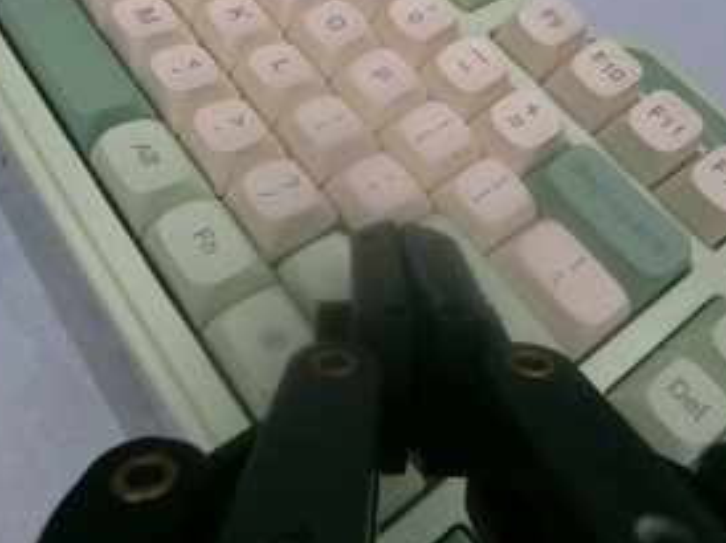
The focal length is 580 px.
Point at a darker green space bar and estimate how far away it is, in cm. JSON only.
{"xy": [94, 94], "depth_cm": 12.2}
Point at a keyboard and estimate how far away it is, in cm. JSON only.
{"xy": [255, 94], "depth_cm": 12.9}
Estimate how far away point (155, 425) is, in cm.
11.8
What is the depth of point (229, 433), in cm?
9.9
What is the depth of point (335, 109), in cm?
12.7
